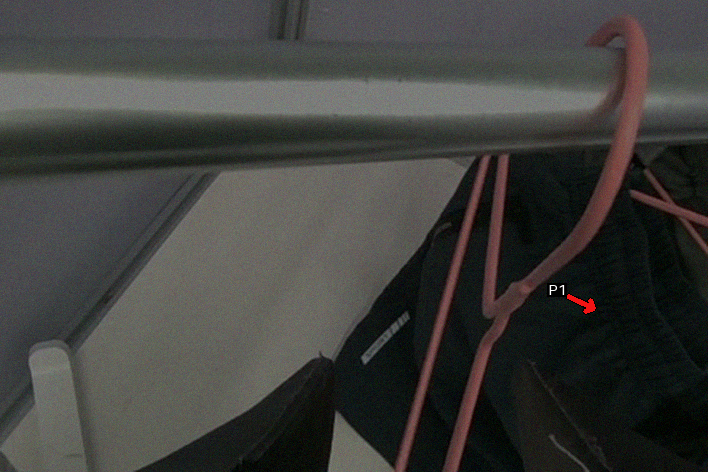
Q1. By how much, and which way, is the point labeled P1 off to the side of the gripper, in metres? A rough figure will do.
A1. right by 0.09 metres

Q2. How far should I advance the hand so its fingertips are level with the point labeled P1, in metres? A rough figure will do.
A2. 0.15 metres

